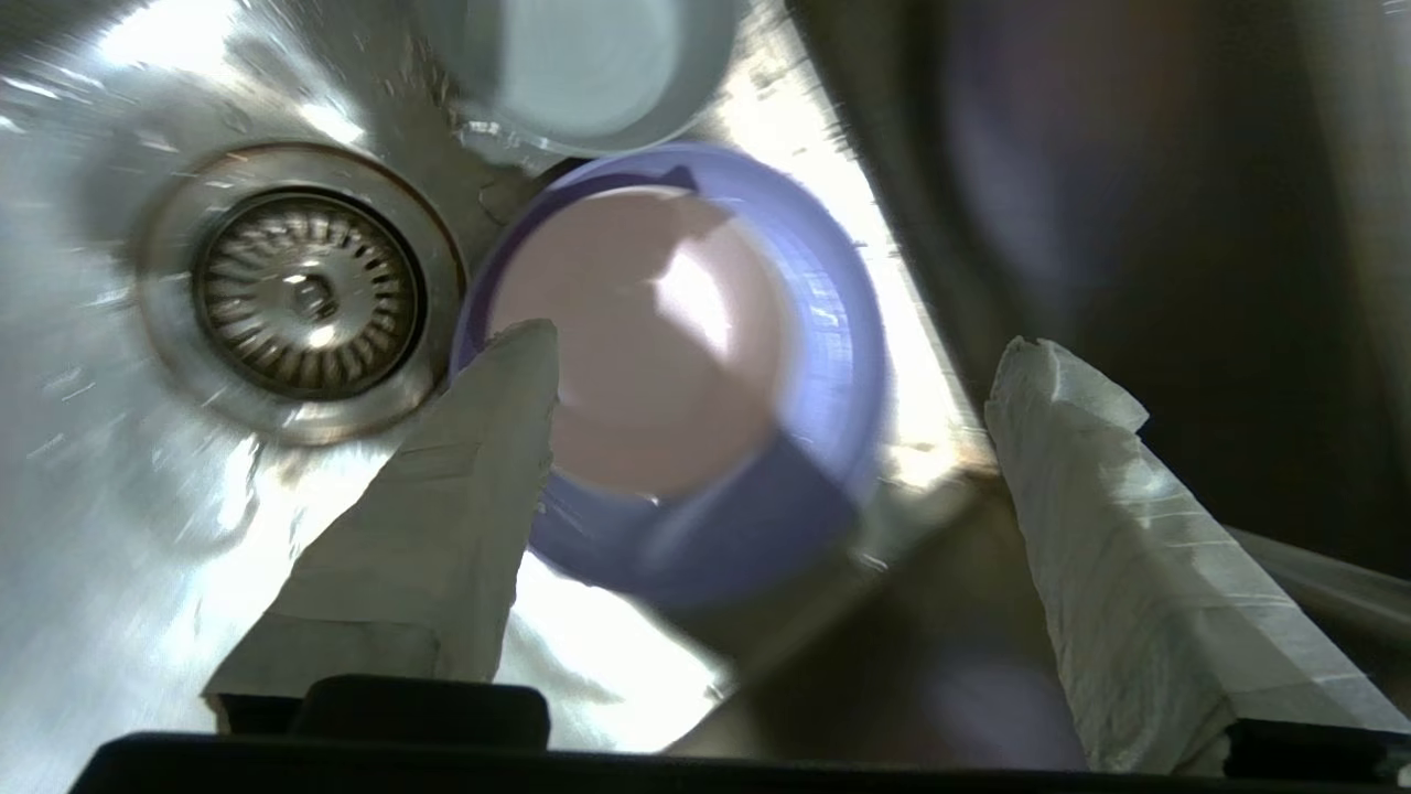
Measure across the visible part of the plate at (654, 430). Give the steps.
Actual size ≈ 21.0 cm
Edge pixels: (588, 584), (770, 166)
Apparent size = √((770 − 588)² + (584 − 166)²) = 456 px
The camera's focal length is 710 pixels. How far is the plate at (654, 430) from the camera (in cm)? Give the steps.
Distance from the camera = focal length × actual size / apparent size = 710 × 21.0 / 456 = 32.7 cm
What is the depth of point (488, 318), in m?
0.30
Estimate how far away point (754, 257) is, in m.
0.34
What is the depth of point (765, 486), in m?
0.36
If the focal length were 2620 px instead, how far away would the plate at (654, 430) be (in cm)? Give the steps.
Distance from the camera = focal length × actual size / apparent size = 2620 × 21.0 / 456 = 120.7 cm
